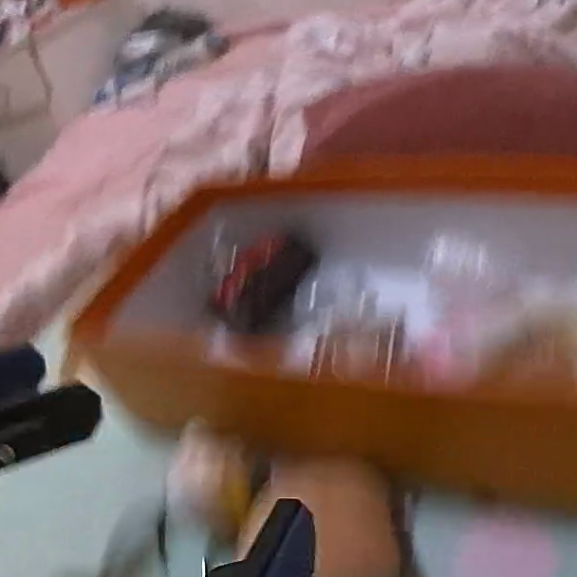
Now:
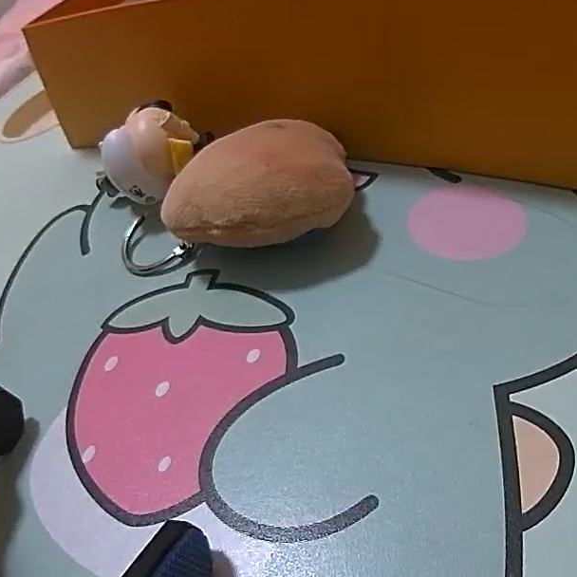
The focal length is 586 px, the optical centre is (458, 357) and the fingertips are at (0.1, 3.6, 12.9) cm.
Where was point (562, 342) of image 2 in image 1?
out of view
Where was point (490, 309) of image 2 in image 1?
out of view
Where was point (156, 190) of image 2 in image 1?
[225, 528]
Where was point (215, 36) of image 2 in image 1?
[266, 390]
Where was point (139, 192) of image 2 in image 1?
[211, 529]
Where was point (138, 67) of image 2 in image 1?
[194, 395]
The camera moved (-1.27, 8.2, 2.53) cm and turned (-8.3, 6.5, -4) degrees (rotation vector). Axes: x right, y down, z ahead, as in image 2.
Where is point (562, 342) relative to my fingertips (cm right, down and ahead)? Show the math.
Match in image 1: out of view, so can't triangulate
Estimated depth ≈ 14.5 cm
Right of the camera = (x − centre x) × depth / focal length = (562 − 458) × 14.5 / 586 = 2.6 cm
Down from the camera = (y − centre y) × depth / focal length = (342 − 357) × 14.5 / 586 = -0.4 cm
From the fingertips = (right, down, depth) − fingertips = (2.6, -0.4, 14.5) − (0.1, 3.6, 12.9) = (2.5, -4.0, 1.6) cm
Between the fingers? no
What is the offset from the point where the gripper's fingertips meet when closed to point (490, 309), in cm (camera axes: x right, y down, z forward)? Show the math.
Match in image 1: out of view, so can't triangulate
Estimated depth ≈ 15.2 cm
Right of the camera = (x − centre x) × depth / focal length = (490 − 458) × 15.2 / 586 = 0.8 cm
Down from the camera = (y − centre y) × depth / focal length = (309 − 357) × 15.2 / 586 = -1.2 cm
From the fingertips = (right, down, depth) − fingertips = (0.8, -1.2, 15.2) − (0.1, 3.6, 12.9) = (0.7, -4.8, 2.3) cm
Between the fingers? no
